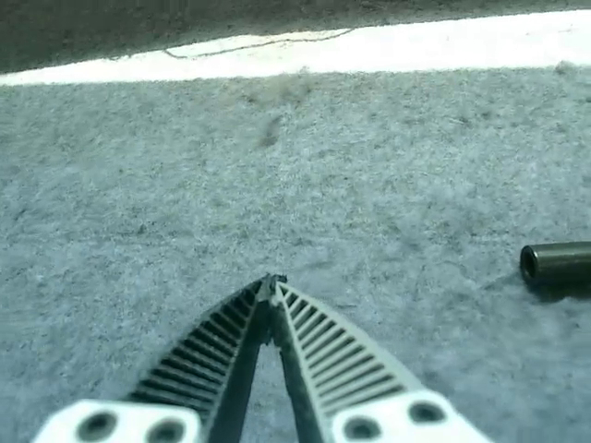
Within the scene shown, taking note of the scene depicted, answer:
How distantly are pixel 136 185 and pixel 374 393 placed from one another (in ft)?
0.74

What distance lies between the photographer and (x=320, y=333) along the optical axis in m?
0.10

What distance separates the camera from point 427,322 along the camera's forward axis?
18.7 centimetres

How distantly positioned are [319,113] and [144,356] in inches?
7.04

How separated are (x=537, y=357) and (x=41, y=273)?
0.26 metres

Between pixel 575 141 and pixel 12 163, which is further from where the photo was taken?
pixel 12 163

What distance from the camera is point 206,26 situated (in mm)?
363

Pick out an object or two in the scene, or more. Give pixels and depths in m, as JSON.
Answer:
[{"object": "loose sleeve", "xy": [556, 263], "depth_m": 0.177}]

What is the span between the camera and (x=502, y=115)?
9.84 inches

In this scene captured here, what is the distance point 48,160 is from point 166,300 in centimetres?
15.9

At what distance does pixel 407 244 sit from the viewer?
0.21 meters

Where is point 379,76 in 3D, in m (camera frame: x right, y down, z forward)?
(0.058, -0.100, 0.289)

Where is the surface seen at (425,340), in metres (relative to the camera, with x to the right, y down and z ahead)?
(0.057, 0.052, 0.182)

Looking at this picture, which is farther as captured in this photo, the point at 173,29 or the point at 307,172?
the point at 173,29

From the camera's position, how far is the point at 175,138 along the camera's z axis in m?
0.29

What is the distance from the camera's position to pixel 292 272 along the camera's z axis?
212 millimetres

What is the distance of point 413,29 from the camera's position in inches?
12.34

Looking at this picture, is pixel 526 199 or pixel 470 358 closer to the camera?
pixel 470 358
